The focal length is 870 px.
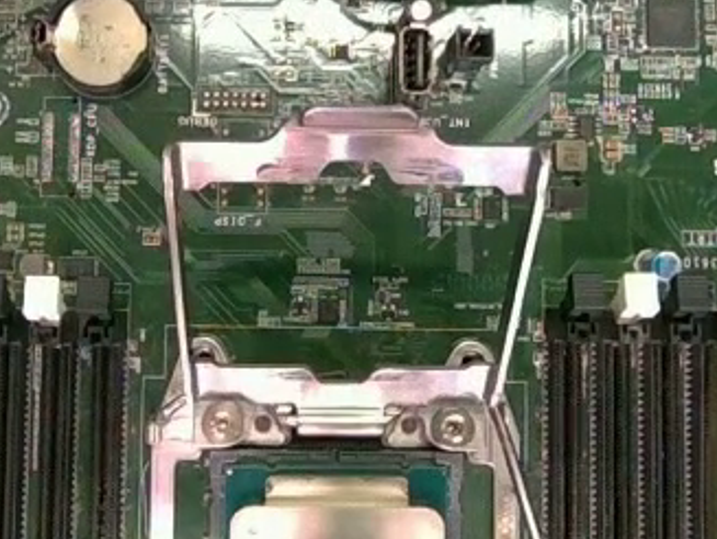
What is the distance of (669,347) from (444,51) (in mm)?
77

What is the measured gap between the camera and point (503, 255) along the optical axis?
186 millimetres

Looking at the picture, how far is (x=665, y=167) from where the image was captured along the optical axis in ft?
0.624

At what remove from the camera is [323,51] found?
0.185m

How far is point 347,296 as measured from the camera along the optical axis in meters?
0.183

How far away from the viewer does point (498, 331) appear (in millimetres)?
183

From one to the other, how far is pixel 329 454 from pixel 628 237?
0.078 meters

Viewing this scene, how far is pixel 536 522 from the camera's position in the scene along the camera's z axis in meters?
0.183

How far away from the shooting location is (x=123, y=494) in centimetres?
17.6

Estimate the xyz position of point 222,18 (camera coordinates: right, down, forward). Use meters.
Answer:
(-0.029, -0.054, 0.184)

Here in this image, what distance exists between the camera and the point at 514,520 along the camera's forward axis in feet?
0.598

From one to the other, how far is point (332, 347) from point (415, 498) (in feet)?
0.113

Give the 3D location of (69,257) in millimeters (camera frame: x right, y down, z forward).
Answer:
(-61, -3, 179)

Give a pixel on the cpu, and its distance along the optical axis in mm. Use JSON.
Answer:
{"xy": [283, 535], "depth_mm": 172}

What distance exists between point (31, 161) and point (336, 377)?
0.078 metres
